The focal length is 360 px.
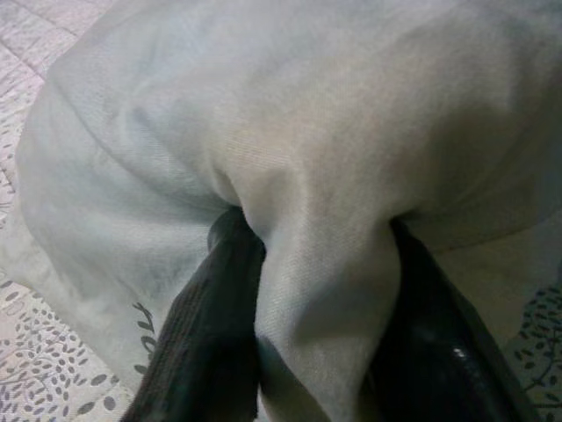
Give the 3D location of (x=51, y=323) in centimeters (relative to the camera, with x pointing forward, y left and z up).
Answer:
(22.2, 14.3, -7.2)

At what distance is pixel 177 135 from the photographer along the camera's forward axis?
8.1 centimetres

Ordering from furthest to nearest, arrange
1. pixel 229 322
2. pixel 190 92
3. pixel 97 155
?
1. pixel 97 155
2. pixel 190 92
3. pixel 229 322

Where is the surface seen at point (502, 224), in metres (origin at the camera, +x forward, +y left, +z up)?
(0.094, -0.058, -0.004)

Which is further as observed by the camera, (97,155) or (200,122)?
(97,155)

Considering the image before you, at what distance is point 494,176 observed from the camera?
75 mm

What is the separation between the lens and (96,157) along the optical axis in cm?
10.9

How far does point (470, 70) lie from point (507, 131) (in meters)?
0.014

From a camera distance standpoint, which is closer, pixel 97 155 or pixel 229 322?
pixel 229 322

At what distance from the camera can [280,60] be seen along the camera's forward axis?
0.244 ft

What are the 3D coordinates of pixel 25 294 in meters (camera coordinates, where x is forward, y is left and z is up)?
(0.238, 0.170, -0.057)

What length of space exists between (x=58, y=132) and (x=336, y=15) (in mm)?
101

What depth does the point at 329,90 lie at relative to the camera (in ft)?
0.203

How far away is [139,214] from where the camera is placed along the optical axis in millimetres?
107

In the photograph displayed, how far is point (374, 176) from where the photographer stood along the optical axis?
0.056 m

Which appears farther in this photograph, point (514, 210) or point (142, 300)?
point (142, 300)

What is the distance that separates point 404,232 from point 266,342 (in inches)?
1.18

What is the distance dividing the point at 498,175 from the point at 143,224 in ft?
0.308

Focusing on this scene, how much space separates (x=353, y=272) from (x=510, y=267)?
6.9 cm

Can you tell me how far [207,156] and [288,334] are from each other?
0.038 meters

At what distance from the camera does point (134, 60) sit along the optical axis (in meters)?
0.107

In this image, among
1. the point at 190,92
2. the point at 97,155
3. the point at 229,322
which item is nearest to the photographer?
the point at 229,322

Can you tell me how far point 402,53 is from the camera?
62mm
